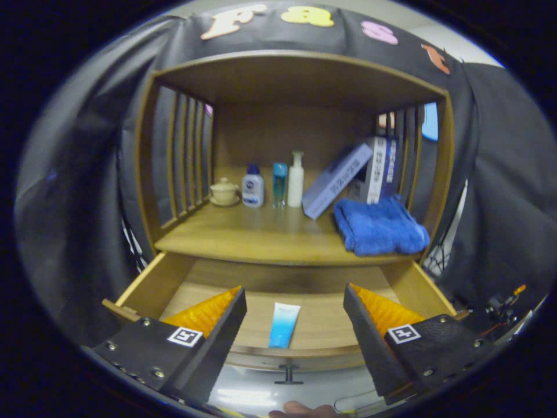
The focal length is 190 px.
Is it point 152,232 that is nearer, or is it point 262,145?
point 152,232

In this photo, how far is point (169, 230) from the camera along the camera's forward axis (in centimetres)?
36.5

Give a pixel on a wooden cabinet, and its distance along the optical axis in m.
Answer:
[147, 175], 0.271 m

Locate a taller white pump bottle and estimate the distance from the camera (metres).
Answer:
(296, 182), 0.548 metres

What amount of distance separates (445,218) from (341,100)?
36.28 inches

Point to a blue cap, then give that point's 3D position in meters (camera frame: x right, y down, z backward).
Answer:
(253, 169), at (-0.071, -0.126, -0.513)

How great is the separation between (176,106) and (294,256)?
42.7 centimetres

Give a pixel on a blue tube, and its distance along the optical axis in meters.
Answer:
(284, 325), 0.276 meters

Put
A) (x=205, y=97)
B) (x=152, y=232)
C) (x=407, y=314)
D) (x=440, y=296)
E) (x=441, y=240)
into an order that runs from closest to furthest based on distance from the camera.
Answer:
(x=407, y=314) → (x=440, y=296) → (x=152, y=232) → (x=205, y=97) → (x=441, y=240)

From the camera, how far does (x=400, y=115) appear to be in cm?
36.8

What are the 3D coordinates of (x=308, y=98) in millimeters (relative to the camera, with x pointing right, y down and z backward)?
(75, -360, -450)

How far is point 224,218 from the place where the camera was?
0.463 metres

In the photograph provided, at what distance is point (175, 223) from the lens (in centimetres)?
39.3

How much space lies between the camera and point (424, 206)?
672mm

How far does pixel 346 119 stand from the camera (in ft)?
1.727

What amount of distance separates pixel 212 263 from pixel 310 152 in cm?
47.0

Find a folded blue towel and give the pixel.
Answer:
(380, 226)

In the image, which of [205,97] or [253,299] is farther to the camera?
[205,97]

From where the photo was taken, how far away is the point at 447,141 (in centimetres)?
21.5

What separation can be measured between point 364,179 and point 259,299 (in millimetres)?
425

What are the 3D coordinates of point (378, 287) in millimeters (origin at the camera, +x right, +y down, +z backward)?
(225, 204, -356)

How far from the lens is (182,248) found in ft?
1.035

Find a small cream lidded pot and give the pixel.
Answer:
(224, 191)
